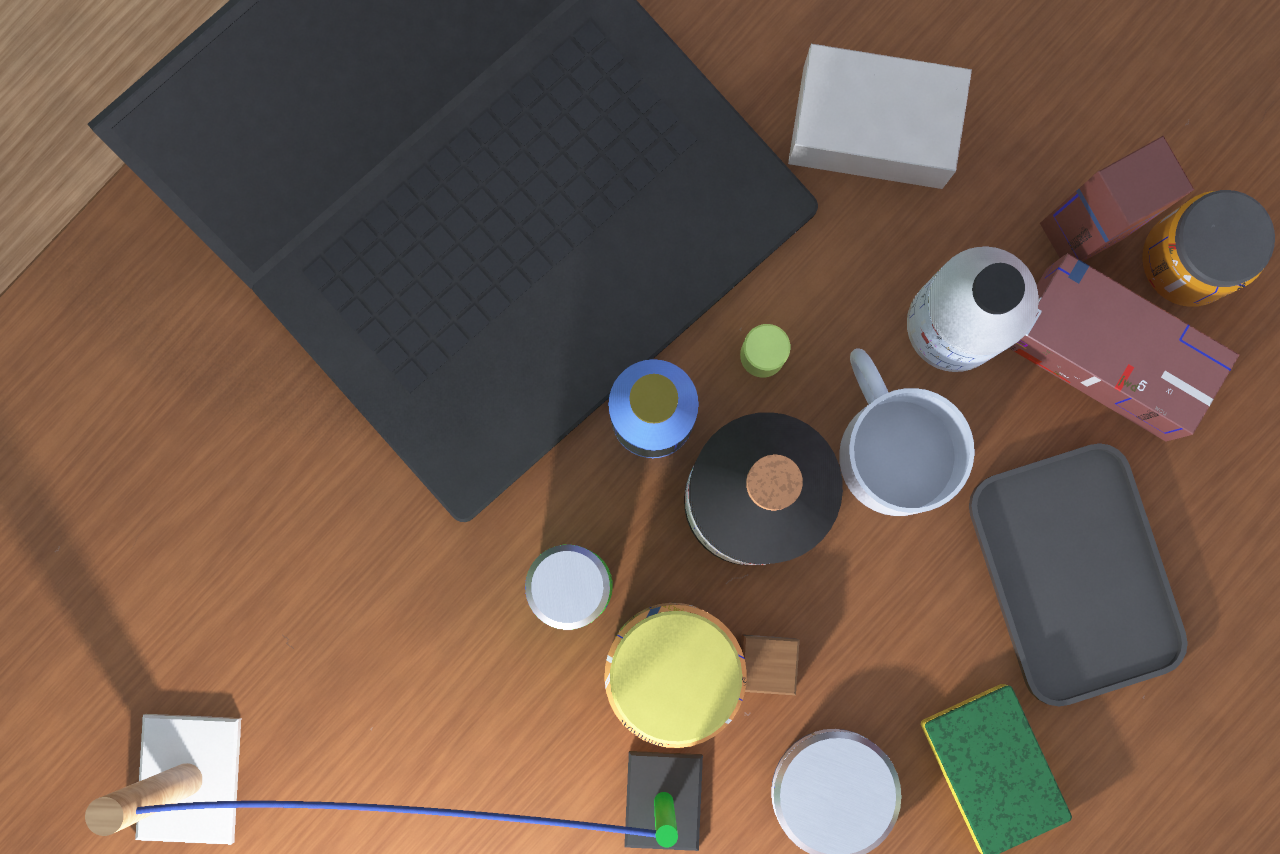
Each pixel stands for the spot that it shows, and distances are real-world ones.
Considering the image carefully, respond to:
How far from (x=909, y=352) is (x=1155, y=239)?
181 mm

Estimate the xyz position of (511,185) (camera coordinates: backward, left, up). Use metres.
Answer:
(-1.518, 0.088, 0.166)

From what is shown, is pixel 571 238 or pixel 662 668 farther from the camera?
pixel 571 238

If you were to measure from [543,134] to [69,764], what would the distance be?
0.54 metres

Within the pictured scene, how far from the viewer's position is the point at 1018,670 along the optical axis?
1.51 meters

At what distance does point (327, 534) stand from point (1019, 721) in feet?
1.59

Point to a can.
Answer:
(568, 586)

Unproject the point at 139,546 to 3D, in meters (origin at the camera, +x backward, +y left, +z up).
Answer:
(-1.515, 0.343, -0.082)

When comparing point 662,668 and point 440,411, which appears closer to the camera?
point 662,668

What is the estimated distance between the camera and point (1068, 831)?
1501 millimetres

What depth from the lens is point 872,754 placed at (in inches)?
57.88

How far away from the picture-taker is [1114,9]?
1.54 meters

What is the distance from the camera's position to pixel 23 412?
4.991 feet

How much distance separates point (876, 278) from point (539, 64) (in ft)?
0.90

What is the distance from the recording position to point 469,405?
1509 millimetres

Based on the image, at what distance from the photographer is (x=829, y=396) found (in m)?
1.52

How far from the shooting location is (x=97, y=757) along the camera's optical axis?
1506mm

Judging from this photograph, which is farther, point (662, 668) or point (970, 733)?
point (970, 733)

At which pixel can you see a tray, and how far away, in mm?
(1078, 575), 1510 mm
